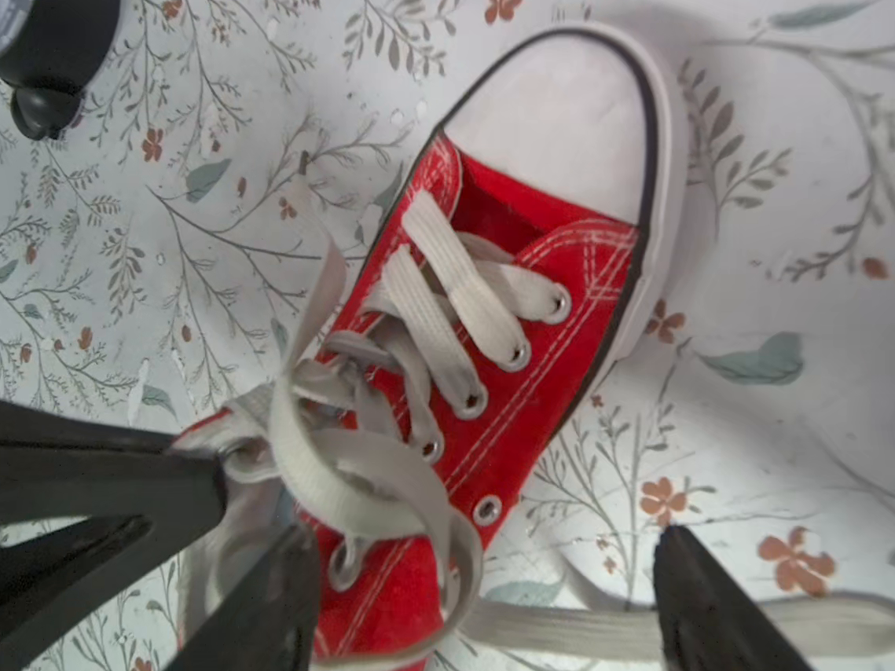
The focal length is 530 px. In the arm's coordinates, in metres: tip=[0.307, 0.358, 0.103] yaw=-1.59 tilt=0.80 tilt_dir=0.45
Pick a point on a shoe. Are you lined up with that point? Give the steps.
Shoe: at (507, 289)
Where the gripper would land if it went straight down: (598, 488)
Gap right in the picture ≈ -0.009 m
Gap up in the picture ≈ 0.052 m
Picture right, in the arm's axes = (cos(yaw), sin(yaw)) = (cos(-1.59), sin(-1.59)) = (-0.019, -1.000)
Picture up, in the arm's axes = (-sin(yaw), cos(yaw)) = (1.000, -0.019)
Move = gap right × picture right + gap up × picture up = -0.009 × (-0.019, -1.000) + 0.052 × (1.000, -0.019) = (0.052, 0.008) m
Goal = tip + move = (0.307, 0.358) + (0.052, 0.008) = (0.359, 0.366) m
Distance to move = √(0.052² + 0.008²) = 0.053 m
Lined up (within 0.02 m)? 0.053 ≥ 0.02, so no
